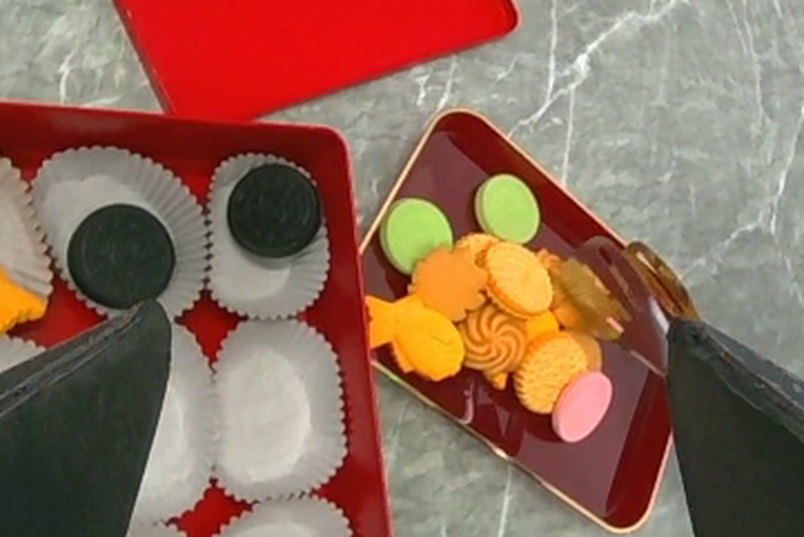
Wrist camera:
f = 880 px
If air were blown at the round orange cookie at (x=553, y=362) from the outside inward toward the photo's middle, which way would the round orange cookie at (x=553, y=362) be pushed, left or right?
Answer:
left
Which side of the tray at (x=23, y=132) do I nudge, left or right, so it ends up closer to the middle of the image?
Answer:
left
